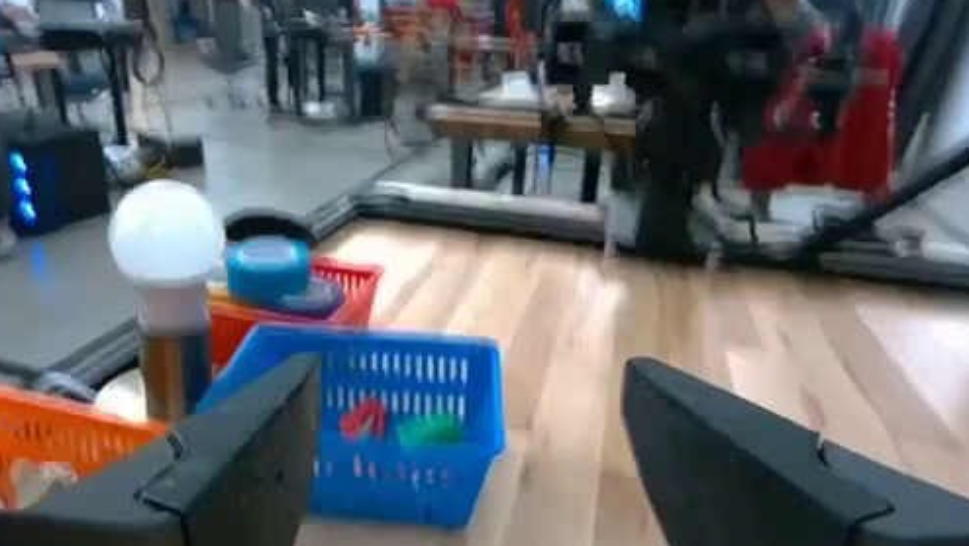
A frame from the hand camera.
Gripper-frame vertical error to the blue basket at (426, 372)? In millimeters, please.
down 130 mm

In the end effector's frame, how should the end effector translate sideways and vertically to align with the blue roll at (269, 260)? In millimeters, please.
left 120 mm, down 83 mm

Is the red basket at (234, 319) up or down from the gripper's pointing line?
down

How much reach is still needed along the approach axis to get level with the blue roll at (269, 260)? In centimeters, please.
33.9 cm

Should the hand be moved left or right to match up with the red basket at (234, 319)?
left

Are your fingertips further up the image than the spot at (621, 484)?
yes

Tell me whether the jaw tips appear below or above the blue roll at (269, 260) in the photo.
below

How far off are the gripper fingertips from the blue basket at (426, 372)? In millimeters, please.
291 mm

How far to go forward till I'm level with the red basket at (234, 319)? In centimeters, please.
29.5 cm

